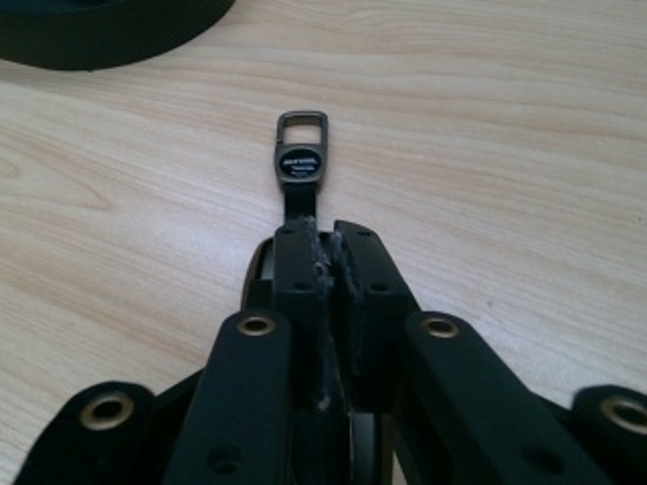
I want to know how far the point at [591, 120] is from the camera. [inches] 7.6 in
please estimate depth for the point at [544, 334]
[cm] 14.2 cm
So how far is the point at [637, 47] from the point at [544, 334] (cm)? 16.2 cm
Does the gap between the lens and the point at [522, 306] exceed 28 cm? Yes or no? No
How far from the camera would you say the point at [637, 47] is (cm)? 21.8 cm
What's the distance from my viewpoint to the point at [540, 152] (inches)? 7.2 in
